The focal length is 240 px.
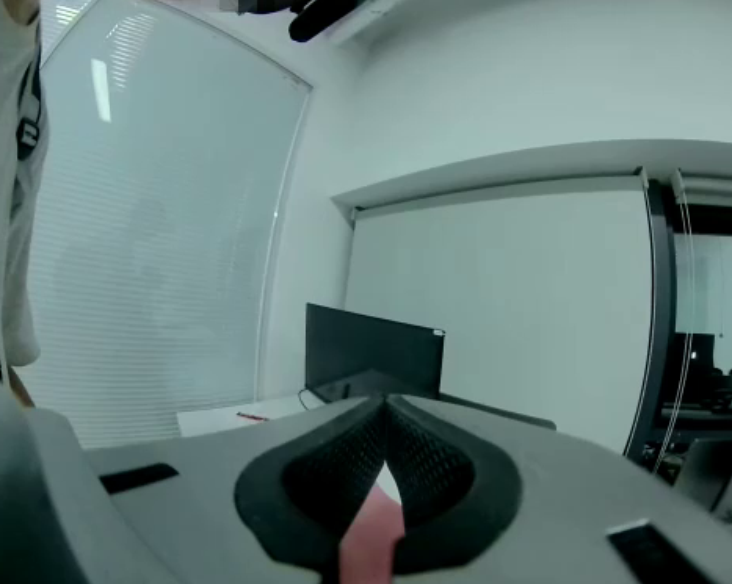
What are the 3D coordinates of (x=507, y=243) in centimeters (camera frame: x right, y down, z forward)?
(52.7, -17.8, 78.6)

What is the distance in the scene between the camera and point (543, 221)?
0.699 metres

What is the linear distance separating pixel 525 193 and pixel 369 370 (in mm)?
857

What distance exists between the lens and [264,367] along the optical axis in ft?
3.682

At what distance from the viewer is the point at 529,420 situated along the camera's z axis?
49.2 centimetres

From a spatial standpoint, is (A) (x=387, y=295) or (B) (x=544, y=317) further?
(A) (x=387, y=295)

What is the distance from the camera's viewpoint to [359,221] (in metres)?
1.324

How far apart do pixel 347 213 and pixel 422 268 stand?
64.0 cm

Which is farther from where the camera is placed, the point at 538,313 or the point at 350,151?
the point at 350,151

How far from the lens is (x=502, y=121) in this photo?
2.188 feet

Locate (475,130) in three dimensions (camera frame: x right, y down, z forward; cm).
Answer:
(41.7, -62.1, 73.8)

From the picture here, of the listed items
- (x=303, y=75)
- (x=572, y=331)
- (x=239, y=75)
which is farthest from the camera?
(x=303, y=75)

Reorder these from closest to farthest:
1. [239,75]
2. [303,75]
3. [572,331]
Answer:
[572,331]
[239,75]
[303,75]

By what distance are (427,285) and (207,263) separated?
37.60 inches

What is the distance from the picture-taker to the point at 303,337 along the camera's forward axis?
4.148 ft

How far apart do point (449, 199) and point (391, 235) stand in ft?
1.107

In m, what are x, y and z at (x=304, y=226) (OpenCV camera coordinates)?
(-0.328, -0.348, 1.215)

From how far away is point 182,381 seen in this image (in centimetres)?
85.5

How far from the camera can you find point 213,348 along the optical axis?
3.141 feet

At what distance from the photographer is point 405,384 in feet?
1.994

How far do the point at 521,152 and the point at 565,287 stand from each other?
1.593 ft

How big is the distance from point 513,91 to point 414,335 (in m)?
0.994

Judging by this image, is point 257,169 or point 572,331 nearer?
point 572,331
